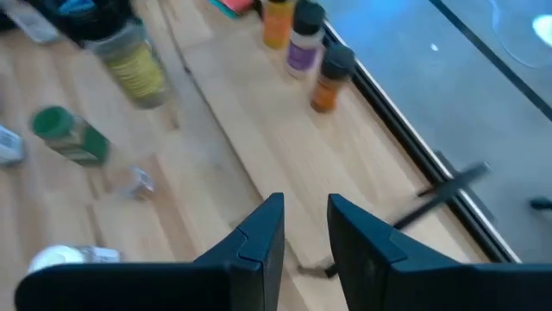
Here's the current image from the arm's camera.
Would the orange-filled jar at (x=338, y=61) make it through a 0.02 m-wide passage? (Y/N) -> N
